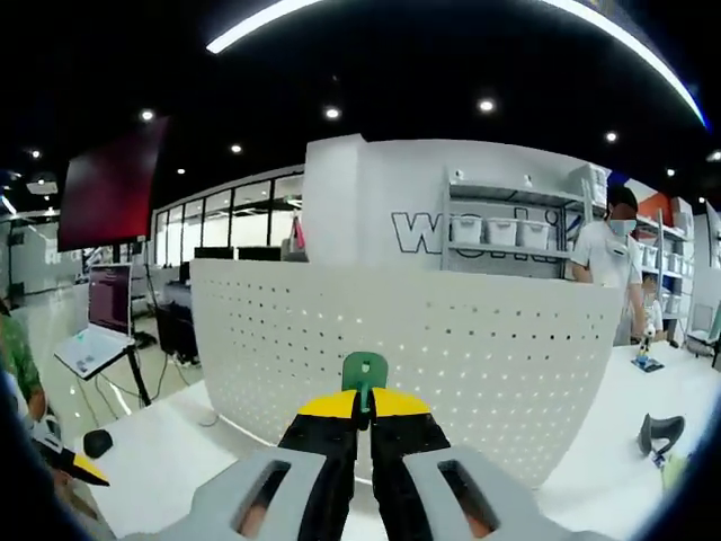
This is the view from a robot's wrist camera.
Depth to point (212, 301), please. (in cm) 37.0cm from the camera.
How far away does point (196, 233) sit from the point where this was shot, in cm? That's 427.1cm.
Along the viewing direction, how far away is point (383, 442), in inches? Maybe 2.5in.
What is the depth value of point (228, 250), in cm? Roughly 267.3cm.
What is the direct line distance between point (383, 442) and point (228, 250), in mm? About 3164mm apart.
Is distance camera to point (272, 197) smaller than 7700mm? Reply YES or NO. YES
